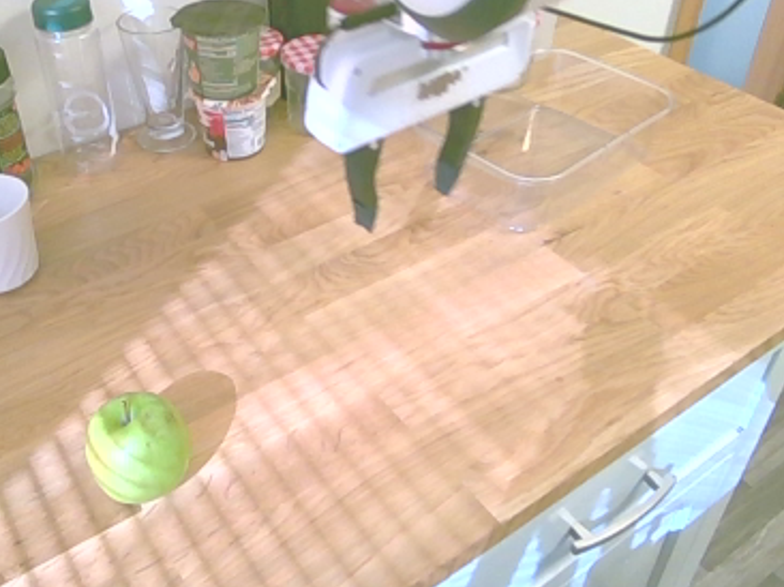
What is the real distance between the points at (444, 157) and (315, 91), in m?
0.173
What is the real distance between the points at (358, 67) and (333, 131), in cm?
4.7
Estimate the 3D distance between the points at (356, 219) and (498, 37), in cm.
17.8
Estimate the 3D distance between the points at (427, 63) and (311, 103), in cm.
9.1
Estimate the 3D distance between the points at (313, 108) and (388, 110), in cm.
5.7
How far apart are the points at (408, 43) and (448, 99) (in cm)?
7.6
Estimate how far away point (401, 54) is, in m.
0.573
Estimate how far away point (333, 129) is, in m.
0.572
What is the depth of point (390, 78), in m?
0.584
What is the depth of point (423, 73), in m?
0.602
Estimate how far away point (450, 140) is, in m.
0.686
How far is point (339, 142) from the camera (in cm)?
58.2
